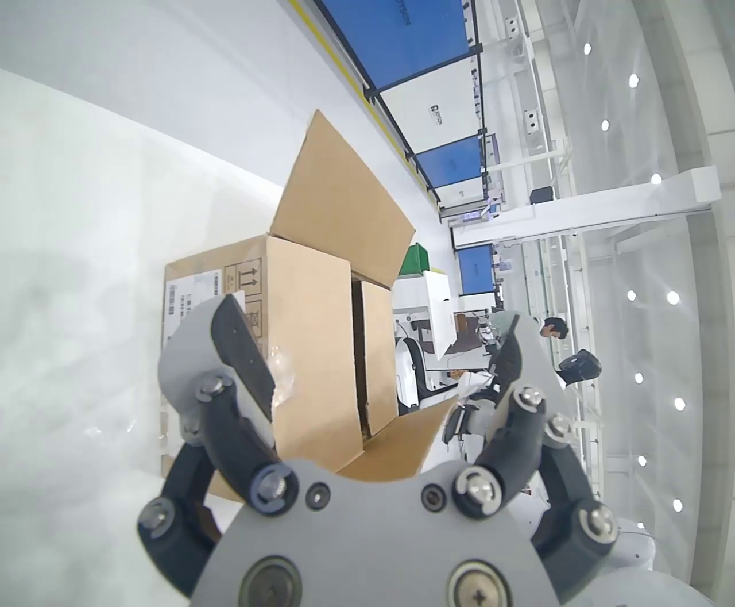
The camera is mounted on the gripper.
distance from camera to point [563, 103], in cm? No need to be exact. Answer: 499
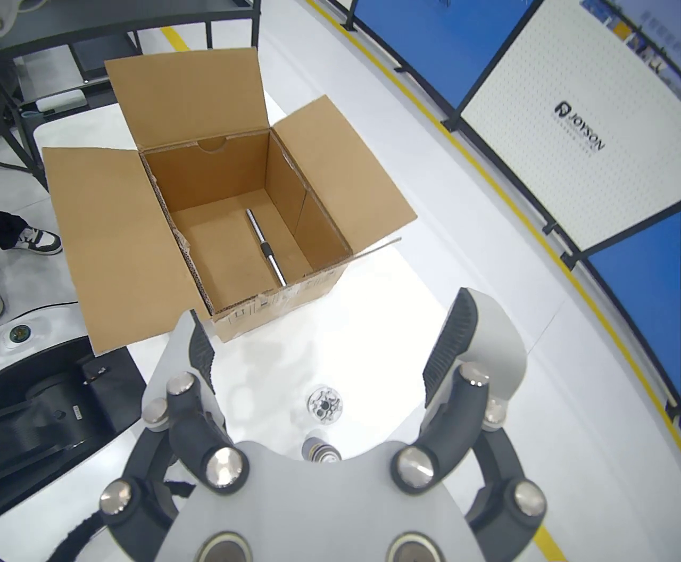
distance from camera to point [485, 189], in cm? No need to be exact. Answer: 190
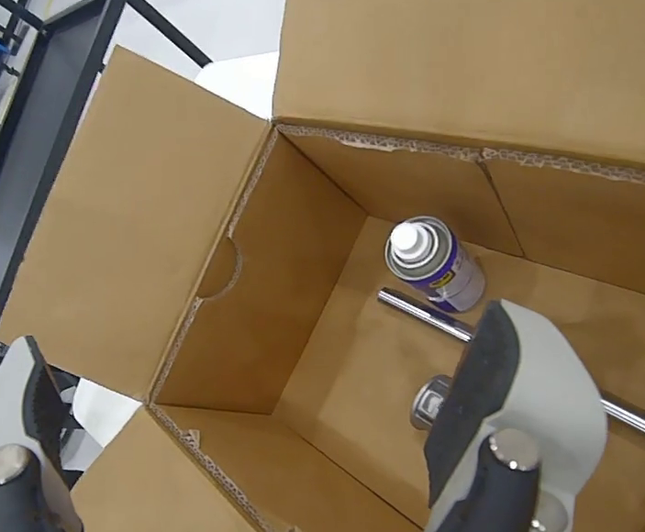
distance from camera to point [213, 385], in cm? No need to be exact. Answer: 36
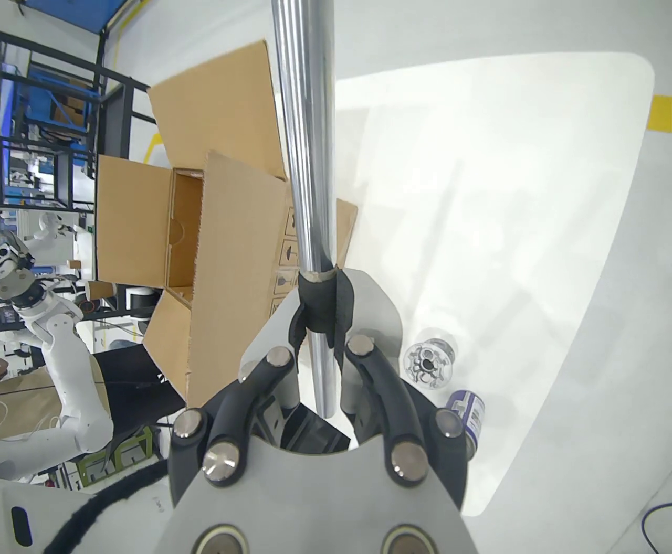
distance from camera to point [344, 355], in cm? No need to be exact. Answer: 8
